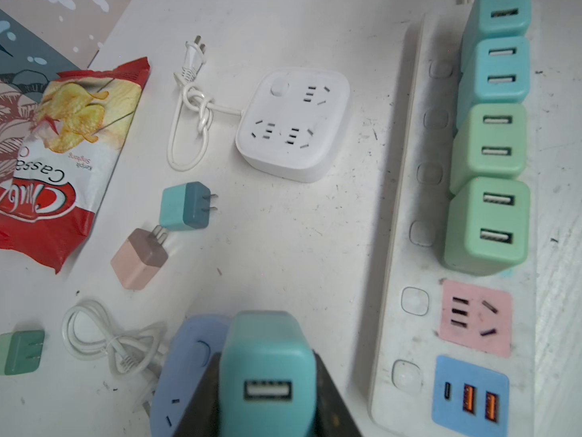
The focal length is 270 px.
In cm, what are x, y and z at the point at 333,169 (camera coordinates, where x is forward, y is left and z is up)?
(25.5, -3.8, 4.3)

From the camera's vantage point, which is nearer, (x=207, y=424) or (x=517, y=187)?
(x=207, y=424)

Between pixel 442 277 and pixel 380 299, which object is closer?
pixel 442 277

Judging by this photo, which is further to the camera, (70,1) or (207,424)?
(70,1)

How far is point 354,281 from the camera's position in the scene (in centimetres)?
22.4

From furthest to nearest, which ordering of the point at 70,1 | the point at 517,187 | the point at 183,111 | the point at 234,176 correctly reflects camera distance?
the point at 70,1
the point at 183,111
the point at 234,176
the point at 517,187

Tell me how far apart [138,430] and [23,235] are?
23.6 cm

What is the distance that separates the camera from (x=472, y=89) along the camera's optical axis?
0.166 metres

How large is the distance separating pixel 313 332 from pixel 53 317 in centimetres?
31.6

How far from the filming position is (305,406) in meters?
0.070

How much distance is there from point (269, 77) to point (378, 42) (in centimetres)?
11.6

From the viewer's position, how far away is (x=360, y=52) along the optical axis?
283 mm

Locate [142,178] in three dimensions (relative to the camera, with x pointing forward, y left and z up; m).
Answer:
(0.323, 0.189, 0.048)

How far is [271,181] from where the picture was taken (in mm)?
270

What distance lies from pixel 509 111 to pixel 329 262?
145 millimetres

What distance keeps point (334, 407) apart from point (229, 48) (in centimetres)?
38.2

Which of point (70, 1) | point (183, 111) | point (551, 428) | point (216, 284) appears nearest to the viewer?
point (551, 428)

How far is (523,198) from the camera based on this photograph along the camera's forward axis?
141mm

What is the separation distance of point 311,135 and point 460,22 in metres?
0.142

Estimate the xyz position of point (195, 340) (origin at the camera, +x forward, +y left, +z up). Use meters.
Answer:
(0.215, 0.078, -0.092)

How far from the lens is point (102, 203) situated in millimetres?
331

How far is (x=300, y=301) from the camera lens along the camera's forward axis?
0.758ft

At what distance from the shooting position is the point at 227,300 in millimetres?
249
